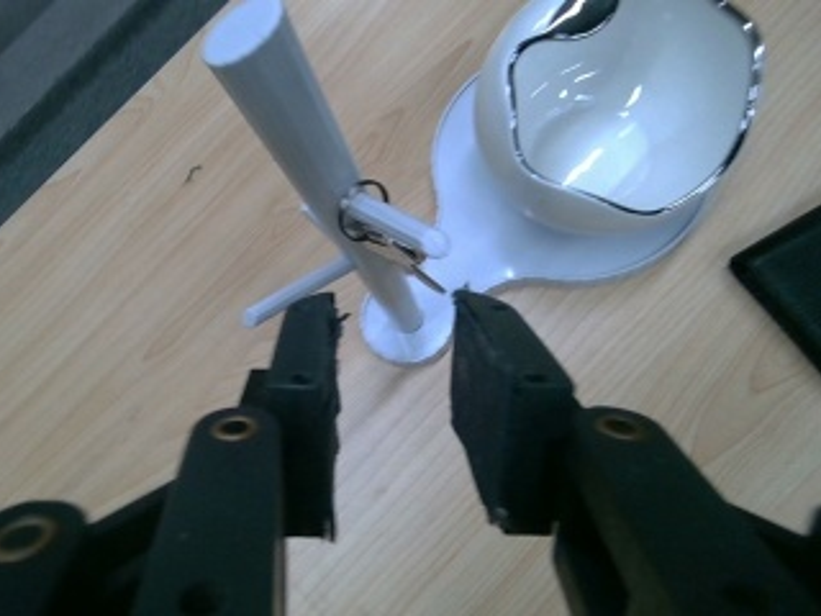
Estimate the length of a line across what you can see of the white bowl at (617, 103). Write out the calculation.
Physical size: about 13.2 cm
Edge pixels: (475, 116), (750, 116)
Size in pixels = 750 - 475 = 275 px
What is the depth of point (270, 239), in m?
0.39
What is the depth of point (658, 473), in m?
0.06
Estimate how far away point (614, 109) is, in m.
0.34
